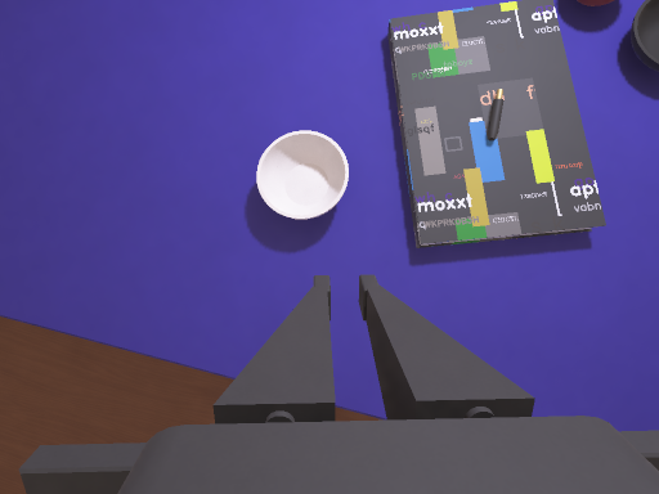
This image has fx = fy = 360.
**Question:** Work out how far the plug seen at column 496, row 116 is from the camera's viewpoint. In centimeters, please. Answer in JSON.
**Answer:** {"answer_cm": 31.3}

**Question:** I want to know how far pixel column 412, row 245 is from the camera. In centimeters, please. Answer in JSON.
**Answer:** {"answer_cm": 32.8}

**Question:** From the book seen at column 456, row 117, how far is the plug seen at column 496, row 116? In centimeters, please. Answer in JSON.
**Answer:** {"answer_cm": 3.3}

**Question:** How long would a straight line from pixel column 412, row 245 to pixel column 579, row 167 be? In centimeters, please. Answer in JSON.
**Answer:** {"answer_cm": 15.4}

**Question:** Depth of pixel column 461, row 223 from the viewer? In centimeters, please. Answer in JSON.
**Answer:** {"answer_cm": 30.8}

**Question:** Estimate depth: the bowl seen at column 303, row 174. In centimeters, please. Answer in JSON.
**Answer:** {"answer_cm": 34.4}

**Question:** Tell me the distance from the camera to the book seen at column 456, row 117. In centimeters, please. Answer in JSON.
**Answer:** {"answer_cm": 32.5}

